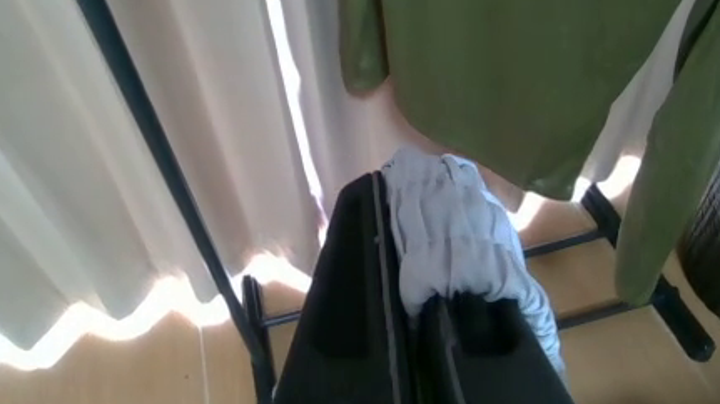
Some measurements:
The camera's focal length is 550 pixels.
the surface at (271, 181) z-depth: 0.846 m
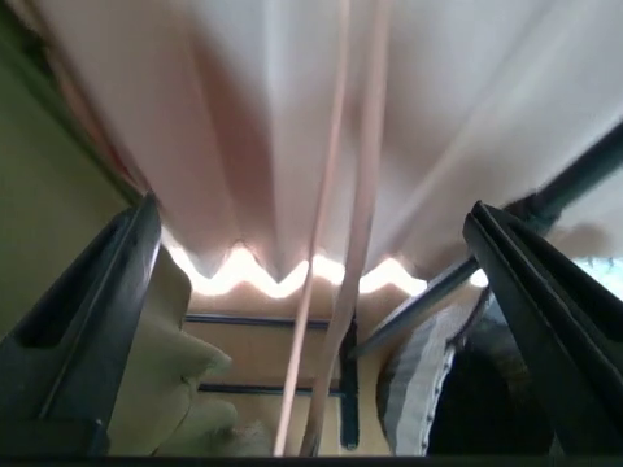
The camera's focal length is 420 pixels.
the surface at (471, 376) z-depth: 0.926 m
